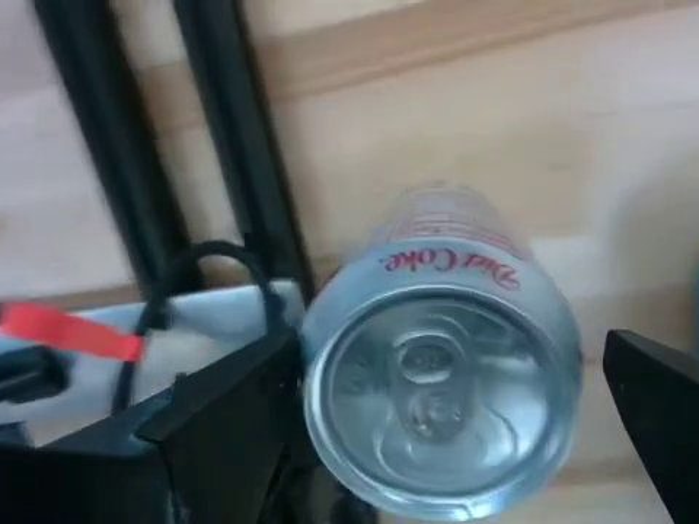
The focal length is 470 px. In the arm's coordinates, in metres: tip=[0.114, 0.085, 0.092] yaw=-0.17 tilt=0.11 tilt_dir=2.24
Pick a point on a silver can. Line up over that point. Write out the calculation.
Silver can: pixel (437, 384)
Going straight down, the gripper lands at: (455, 349)
Offset right in the picture: about -0.004 m
Offset up in the picture: about -0.003 m
Picture right, in the arm's axes = (cos(yaw), sin(yaw)) = (cos(-0.17), sin(-0.17)) = (0.986, -0.169)
Picture up, in the arm's axes = (-sin(yaw), cos(yaw)) = (0.169, 0.986)
Move = offset right * picture right + offset up * picture up = -0.004 * (0.986, -0.169) + (-0.003) * (0.169, 0.986) = (-0.004, -0.002) m
Goal = tip + move = (0.114, 0.085) + (-0.004, -0.002) = (0.110, 0.083) m
Length of the move = sqrt((-0.004)^2 + (-0.002)^2) = 0.004 m
Lined up before the move (within 0.02 m)? 0.004 < 0.02, so yes
